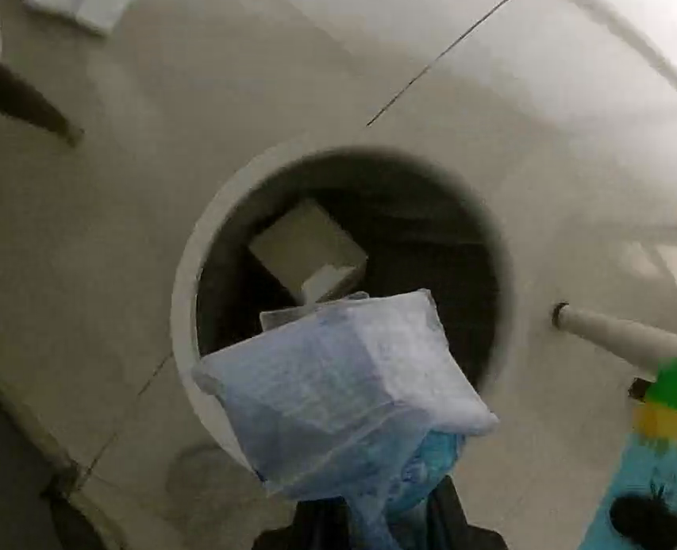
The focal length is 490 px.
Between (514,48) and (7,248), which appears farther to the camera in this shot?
(514,48)

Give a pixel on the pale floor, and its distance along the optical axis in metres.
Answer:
[525,86], 0.623 metres

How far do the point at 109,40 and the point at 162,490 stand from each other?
564mm

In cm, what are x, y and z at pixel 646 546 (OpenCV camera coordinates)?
(11.2, 9.4, 13.0)

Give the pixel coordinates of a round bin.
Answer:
[341, 291]

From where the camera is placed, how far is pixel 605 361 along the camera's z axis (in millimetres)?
713

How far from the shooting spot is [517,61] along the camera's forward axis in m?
0.616

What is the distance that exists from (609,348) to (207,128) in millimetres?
565

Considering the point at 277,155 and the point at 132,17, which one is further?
the point at 132,17

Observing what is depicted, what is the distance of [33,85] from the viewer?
0.470 meters

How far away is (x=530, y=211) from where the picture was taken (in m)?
0.644

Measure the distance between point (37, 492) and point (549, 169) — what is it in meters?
0.792

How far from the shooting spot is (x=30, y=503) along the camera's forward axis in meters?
0.426

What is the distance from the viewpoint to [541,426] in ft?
2.275

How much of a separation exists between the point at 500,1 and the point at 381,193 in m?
0.443

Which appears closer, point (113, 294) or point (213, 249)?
point (213, 249)

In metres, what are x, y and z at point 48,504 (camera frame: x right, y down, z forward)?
(-0.353, 0.253, 0.458)

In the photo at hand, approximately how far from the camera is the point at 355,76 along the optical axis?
56.5 cm

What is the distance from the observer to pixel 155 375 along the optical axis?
54.3cm
